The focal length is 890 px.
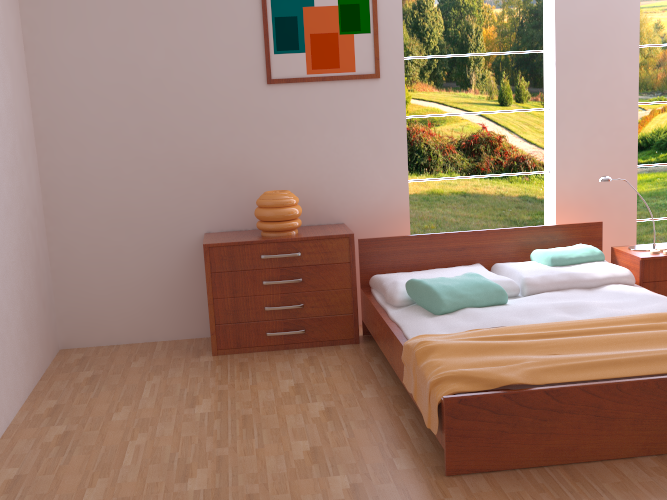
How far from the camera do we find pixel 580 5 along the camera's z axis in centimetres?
517

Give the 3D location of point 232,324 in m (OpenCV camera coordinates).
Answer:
(-0.55, 0.41, 4.81)

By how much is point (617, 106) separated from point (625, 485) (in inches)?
115

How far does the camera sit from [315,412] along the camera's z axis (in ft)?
12.7

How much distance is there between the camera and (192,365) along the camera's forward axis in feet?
15.3

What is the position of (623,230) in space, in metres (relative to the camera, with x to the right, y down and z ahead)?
(1.77, -0.12, 5.42)

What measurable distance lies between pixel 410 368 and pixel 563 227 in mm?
1874

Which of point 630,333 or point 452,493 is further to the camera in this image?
point 630,333

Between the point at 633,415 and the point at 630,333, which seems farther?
the point at 630,333

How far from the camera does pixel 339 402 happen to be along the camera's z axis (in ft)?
13.0

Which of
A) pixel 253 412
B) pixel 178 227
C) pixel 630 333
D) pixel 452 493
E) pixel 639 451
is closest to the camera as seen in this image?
pixel 452 493

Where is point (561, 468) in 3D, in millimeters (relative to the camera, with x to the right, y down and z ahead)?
(818, 784, 3158)

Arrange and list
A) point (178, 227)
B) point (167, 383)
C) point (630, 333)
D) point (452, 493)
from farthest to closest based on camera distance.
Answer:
point (178, 227), point (167, 383), point (630, 333), point (452, 493)

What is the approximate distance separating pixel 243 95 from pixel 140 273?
118cm

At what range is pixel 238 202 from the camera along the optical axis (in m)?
5.12

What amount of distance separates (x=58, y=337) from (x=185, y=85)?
63.8 inches

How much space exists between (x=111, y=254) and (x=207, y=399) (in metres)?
1.36

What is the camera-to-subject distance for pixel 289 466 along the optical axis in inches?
130

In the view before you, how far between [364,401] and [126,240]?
6.15ft

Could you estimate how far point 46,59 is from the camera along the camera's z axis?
192 inches

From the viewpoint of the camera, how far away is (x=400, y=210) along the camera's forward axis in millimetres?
5234

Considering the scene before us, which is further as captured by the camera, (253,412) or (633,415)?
(253,412)

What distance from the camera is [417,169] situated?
7.33 meters
